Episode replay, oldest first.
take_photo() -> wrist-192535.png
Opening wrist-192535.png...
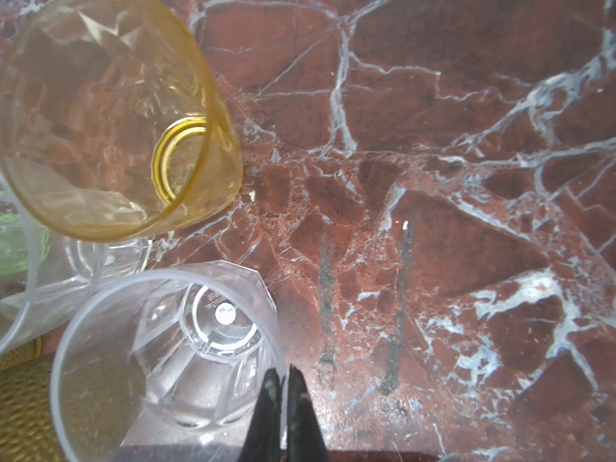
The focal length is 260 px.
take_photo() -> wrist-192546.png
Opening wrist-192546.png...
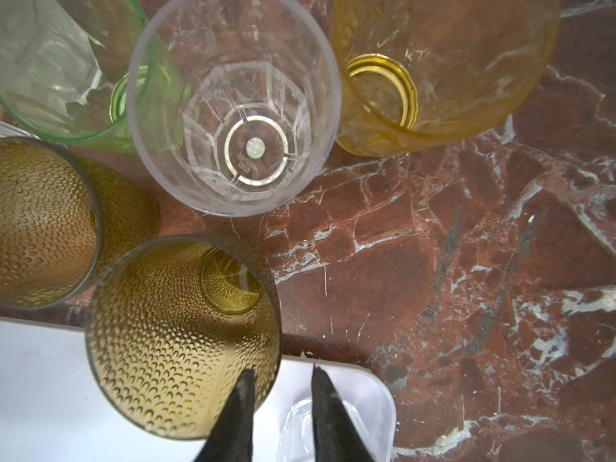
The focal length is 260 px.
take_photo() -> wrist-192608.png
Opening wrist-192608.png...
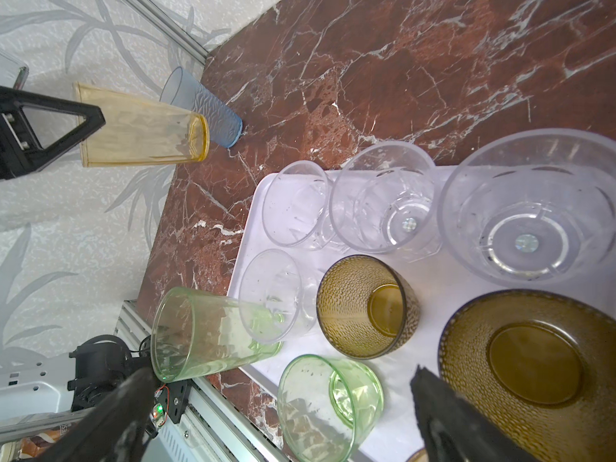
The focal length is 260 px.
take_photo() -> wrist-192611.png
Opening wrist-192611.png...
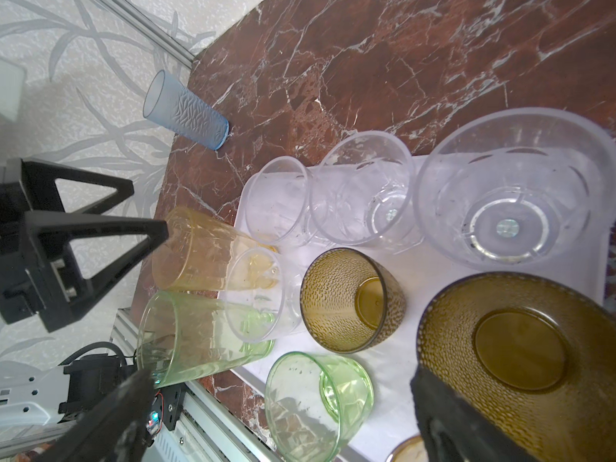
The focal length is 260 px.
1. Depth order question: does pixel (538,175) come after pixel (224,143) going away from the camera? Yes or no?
no
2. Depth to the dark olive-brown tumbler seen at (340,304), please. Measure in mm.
256 millimeters
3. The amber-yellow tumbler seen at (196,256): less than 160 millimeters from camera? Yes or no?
no
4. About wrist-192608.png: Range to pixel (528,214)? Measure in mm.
222 millimeters
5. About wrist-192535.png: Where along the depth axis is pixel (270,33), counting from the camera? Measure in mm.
174 millimeters
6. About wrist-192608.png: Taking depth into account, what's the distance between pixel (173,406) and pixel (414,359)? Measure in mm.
414 millimeters
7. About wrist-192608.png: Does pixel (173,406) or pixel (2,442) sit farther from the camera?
pixel (2,442)
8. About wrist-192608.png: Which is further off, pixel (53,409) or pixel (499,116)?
pixel (53,409)
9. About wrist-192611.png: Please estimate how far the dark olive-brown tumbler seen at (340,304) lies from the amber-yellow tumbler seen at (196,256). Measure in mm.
146 millimeters
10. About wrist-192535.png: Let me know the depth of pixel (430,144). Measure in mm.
177 millimeters
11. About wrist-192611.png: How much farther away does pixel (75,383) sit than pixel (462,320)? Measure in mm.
146 millimeters
